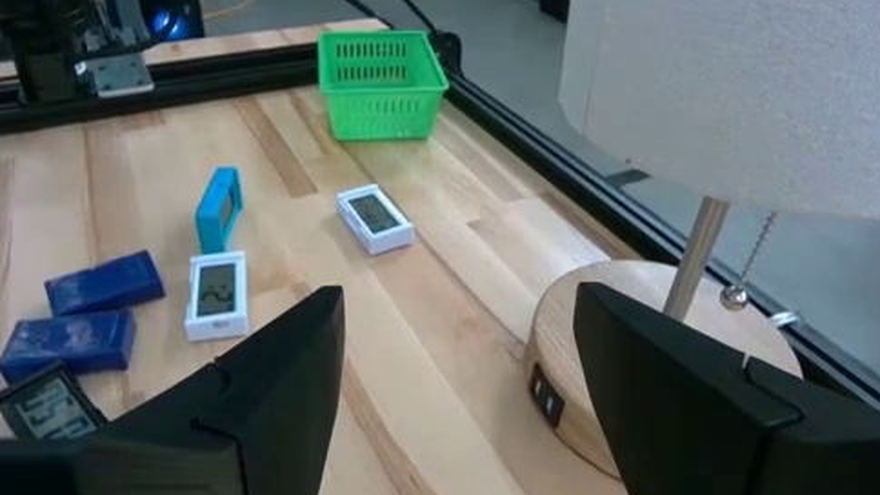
- With x growing to the right, is centre_x minus the blue charger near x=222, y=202's x greater than zero?
= yes
- Does the right side of the frame lie nearer to the dark display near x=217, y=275 than the left side does?
= no
- Would a gripper nudging the white block near x=226, y=323 straight to the image's closest side edge push it left or right?
= left
- Gust hitting the blue charger on its centre-facing side: would it move left or right in the photo?
= left
- Pulling a blind down over this picture from the top, which disappears first: the blue charger or the white block near x=226, y=323?
= the blue charger
